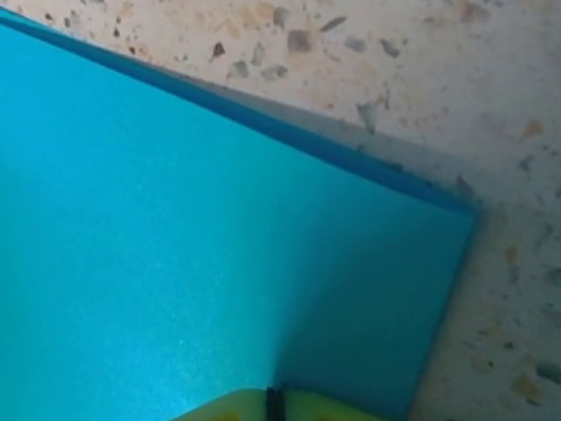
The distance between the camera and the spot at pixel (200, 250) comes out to 95 millimeters.
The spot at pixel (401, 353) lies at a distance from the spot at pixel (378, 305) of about 7 millimeters.
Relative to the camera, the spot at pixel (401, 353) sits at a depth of 84 millimeters.
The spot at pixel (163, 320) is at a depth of 101 millimeters.
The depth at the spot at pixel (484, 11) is 71 millimeters.
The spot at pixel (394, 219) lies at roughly 80 millimeters from the camera.
